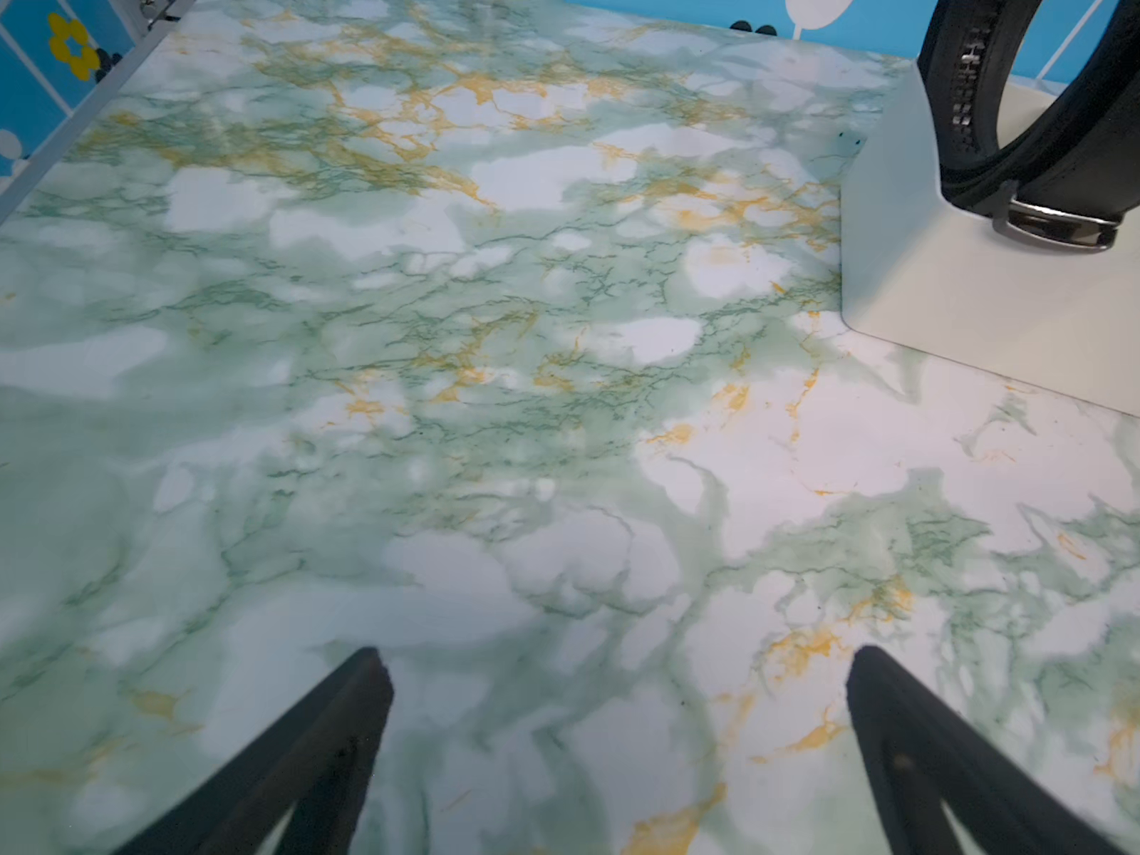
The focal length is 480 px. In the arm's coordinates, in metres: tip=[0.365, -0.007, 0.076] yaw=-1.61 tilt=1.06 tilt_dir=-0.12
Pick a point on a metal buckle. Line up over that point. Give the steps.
Metal buckle: pixel (1053, 222)
Spot straight below the gripper: (579, 695)
Offset right in the picture ≈ 0.158 m
Offset up in the picture ≈ 0.134 m
Picture right, in the arm's axes = (cos(yaw), sin(yaw)) = (cos(-1.61), sin(-1.61)) = (-0.039, -0.999)
Picture up, in the arm's axes = (-sin(yaw), cos(yaw)) = (0.999, -0.039)
Move = offset right × picture right + offset up × picture up = 0.158 × (-0.039, -0.999) + 0.134 × (0.999, -0.039) = (0.128, -0.163) m
Target = tip + move = (0.365, -0.007) + (0.128, -0.163) = (0.493, -0.170) m
Length of the move = √(0.128² + (-0.163)²) = 0.207 m
Lined up before moving (within 0.02 m)? 0.207 ≥ 0.02, so no
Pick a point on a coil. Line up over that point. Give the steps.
Coil: pixel (1086, 132)
Spot straight below the gripper: (579, 695)
Offset right in the picture ≈ 0.145 m
Offset up in the picture ≈ 0.139 m
Picture right, in the arm's axes = (cos(yaw), sin(yaw)) = (cos(-1.61), sin(-1.61)) = (-0.039, -0.999)
Picture up, in the arm's axes = (-sin(yaw), cos(yaw)) = (0.999, -0.039)
Move = offset right × picture right + offset up × picture up = 0.145 × (-0.039, -0.999) + 0.139 × (0.999, -0.039) = (0.133, -0.150) m
Target = tip + move = (0.365, -0.007) + (0.133, -0.150) = (0.498, -0.157) m
Length of the move = √(0.133² + (-0.150)²) = 0.200 m
Lined up before moving (within 0.02 m)? 0.200 ≥ 0.02, so no
